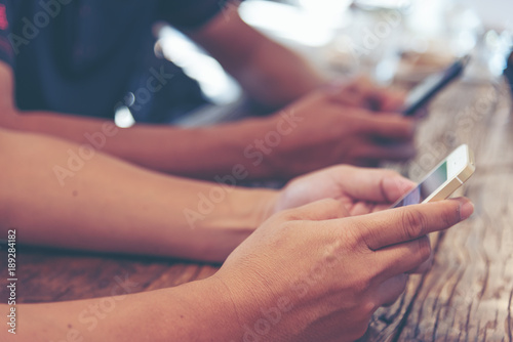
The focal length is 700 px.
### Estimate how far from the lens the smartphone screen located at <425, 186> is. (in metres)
0.512 metres

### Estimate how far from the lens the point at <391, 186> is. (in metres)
0.549 metres

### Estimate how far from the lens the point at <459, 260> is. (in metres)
0.587 metres

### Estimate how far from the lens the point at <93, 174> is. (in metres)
0.599 metres

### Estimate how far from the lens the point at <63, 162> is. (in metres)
0.587 metres

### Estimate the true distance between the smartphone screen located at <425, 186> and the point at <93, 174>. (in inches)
10.9 inches

